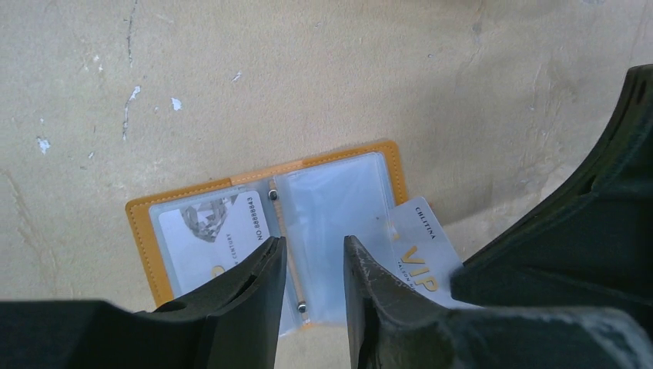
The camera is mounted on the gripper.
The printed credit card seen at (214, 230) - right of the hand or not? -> no
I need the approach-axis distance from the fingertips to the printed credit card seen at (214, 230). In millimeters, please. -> approximately 26 mm
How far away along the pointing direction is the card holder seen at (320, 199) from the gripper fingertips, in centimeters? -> approximately 4.2 cm
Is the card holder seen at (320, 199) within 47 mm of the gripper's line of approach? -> yes
